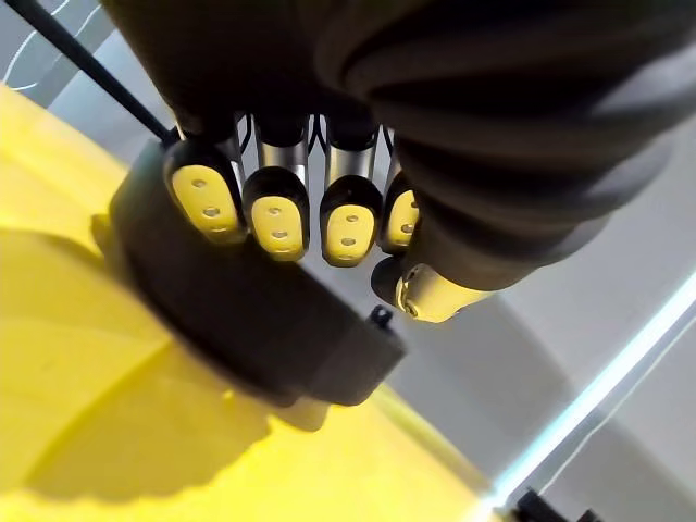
[request] How far apart are the spot at pixel (673, 360) and the spot at pixel (264, 361) in real space, point to point?
[reply] 43.8 inches.
[request] Can you tell how far the spot at pixel (673, 360) is from the camera?
[reply] 32.2 inches.
[request] Please verify whether the lens is less than 2 inches from the spot at pixel (197, 322). True or false?
[reply] False.
